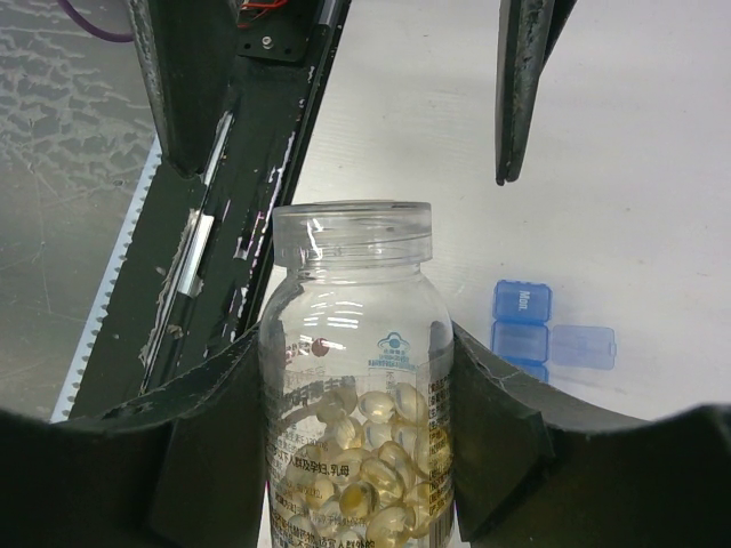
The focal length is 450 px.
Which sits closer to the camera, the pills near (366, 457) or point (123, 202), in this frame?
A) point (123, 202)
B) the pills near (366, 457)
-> B)
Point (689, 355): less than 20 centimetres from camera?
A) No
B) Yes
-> A)
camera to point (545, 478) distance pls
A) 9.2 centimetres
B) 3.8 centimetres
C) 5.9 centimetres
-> C)
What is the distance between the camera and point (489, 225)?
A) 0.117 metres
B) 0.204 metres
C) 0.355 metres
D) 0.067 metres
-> C)
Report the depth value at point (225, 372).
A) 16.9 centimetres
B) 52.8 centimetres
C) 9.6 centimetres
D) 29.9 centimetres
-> C)
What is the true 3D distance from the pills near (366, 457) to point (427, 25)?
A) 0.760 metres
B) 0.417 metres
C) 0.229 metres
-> B)
